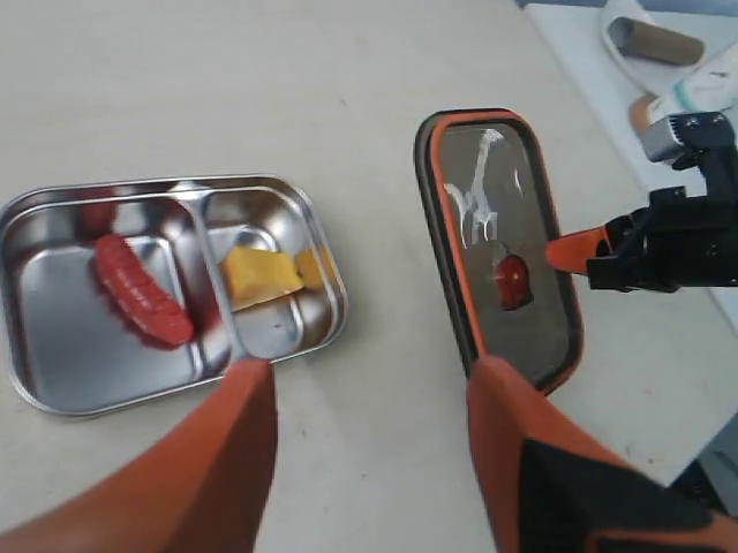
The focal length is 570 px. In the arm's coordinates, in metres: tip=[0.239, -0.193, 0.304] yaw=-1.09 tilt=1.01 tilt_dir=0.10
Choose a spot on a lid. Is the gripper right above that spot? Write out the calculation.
Lid: at (488, 204)
Where the gripper would land: (105, 532)
Gap right in the image ≈ 0.192 m
Gap up in the image ≈ 0.218 m
Image right, in the arm's axes = (cos(yaw), sin(yaw)) = (cos(-1.09), sin(-1.09)) = (0.462, -0.887)
Image up, in the arm's axes = (-sin(yaw), cos(yaw)) = (0.887, 0.462)
Move = gap right · image right + gap up · image up = 0.192 · (0.462, -0.887) + 0.218 · (0.887, 0.462) = (0.282, -0.070) m
Goal = tip + move = (0.239, -0.193) + (0.282, -0.070) = (0.521, -0.263) m
Distance to move = √(0.282² + (-0.070)²) = 0.291 m
Lined up (within 0.02 m)? 0.291 ≥ 0.02, so no
